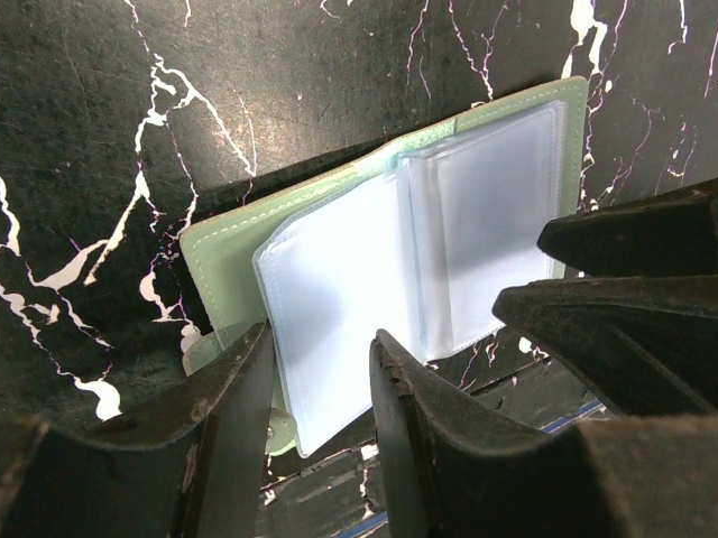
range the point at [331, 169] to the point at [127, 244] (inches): 2.6
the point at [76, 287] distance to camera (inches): 5.3
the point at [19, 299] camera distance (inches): 5.0
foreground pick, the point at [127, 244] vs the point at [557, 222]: point at [127, 244]
